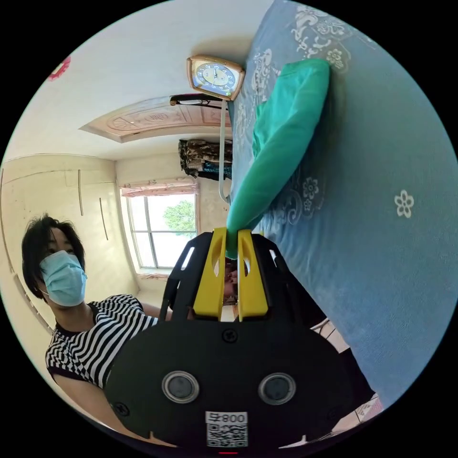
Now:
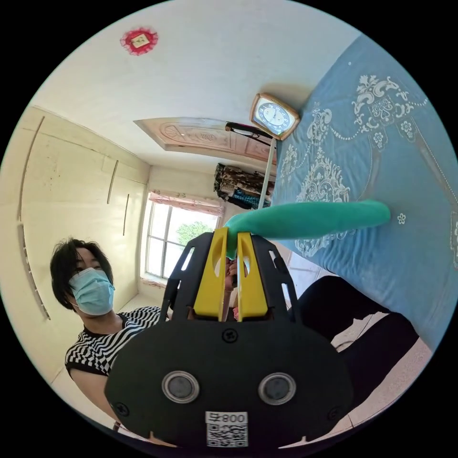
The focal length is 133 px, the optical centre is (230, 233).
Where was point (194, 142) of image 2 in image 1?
[148, 126]
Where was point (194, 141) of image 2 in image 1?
[147, 125]
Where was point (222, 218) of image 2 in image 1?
[198, 196]
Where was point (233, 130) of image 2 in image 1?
[179, 102]
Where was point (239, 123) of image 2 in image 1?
[184, 94]
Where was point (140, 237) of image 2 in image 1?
[125, 235]
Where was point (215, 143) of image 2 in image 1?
[169, 120]
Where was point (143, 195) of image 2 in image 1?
[115, 193]
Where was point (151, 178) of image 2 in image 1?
[118, 173]
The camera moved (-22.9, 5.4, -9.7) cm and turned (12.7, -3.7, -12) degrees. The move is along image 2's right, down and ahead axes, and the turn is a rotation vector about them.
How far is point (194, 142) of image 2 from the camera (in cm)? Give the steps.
Same point in image 1: (148, 126)
Lens distortion: too large to triangulate
Estimated depth ≈ 200.8 cm
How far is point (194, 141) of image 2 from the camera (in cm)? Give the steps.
Same point in image 1: (147, 125)
Lens distortion: too large to triangulate
Estimated depth ≈ 199.7 cm
